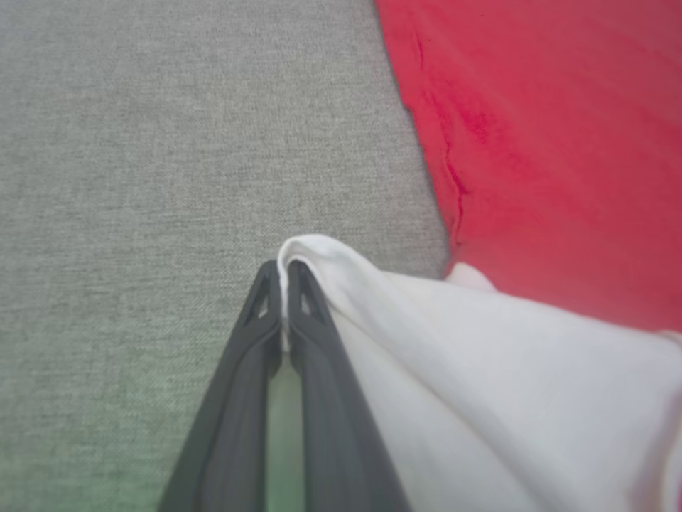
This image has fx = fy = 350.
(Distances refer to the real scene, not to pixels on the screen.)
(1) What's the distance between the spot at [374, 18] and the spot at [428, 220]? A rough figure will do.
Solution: Approximately 5 in.
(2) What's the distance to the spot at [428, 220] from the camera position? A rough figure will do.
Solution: Approximately 5 in.
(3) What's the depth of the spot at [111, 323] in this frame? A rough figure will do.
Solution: Approximately 4 in.
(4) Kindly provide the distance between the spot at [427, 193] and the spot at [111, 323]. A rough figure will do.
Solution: Approximately 4 in.
